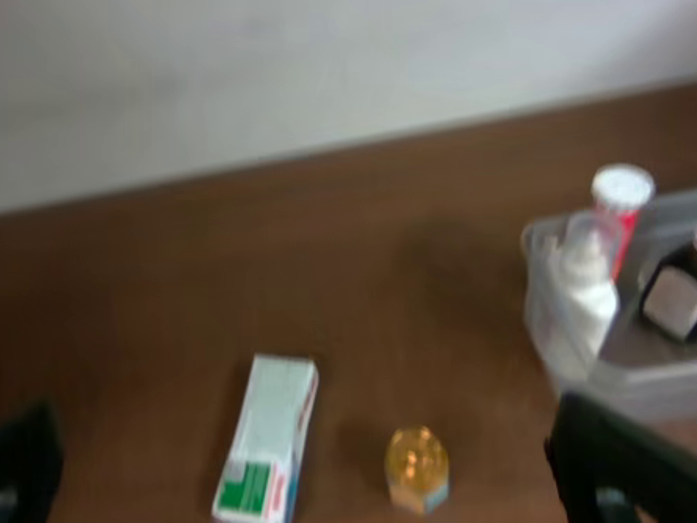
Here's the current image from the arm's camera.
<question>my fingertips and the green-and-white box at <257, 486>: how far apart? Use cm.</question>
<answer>29 cm</answer>
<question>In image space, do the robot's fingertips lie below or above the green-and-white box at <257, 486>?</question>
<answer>above</answer>
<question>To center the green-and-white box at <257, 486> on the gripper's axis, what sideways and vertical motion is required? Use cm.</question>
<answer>left 4 cm, then down 24 cm</answer>
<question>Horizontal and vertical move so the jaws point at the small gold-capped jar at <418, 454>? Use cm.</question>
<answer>right 7 cm, then down 20 cm</answer>
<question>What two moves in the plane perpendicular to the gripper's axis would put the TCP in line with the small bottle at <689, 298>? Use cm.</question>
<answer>right 27 cm, then down 12 cm</answer>
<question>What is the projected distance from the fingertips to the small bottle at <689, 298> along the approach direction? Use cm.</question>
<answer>24 cm</answer>
